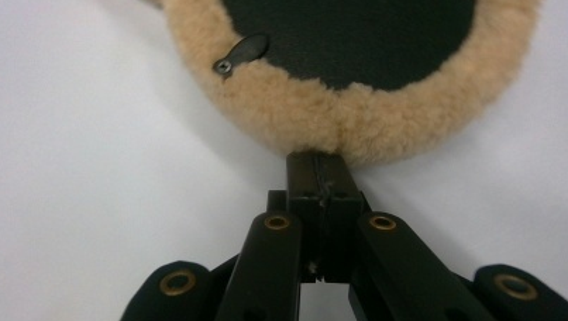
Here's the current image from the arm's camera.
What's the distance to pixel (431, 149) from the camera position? 10.9 cm
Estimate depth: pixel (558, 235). 11.5 cm
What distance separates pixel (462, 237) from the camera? 11.3 cm
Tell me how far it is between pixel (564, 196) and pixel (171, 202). 15.0 cm
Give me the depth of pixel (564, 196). 11.9 cm
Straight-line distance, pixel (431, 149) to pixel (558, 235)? 6.0 cm
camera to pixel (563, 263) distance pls 11.2 cm
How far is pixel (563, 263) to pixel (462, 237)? 3.7 cm
